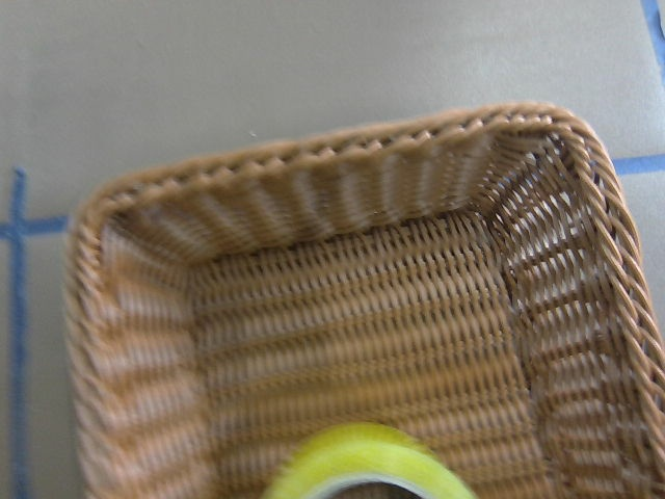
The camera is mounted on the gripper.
Ranking the spot at (546, 258) and the spot at (222, 143) by distance from the camera, which comes out farther? The spot at (222, 143).
Looking at this photo, what's the depth of the spot at (432, 362)? 259mm.
What's the straight distance from the spot at (622, 36) over to the spot at (222, 143)? 258mm.
Estimate depth: the spot at (622, 36). 301mm.
What's the camera depth reading for the spot at (474, 102)? 295mm.
Work out how far the spot at (496, 51) is from the camera's viewpoint. 301mm.
Compute the norm of the vector from the spot at (432, 362) to the spot at (496, 51). 195mm.
